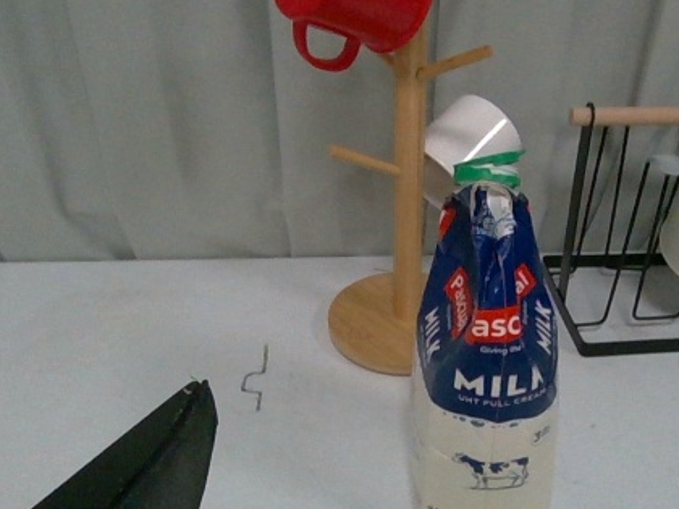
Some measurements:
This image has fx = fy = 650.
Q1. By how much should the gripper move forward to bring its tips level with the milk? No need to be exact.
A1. approximately 135mm

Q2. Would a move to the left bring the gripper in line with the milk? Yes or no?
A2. no

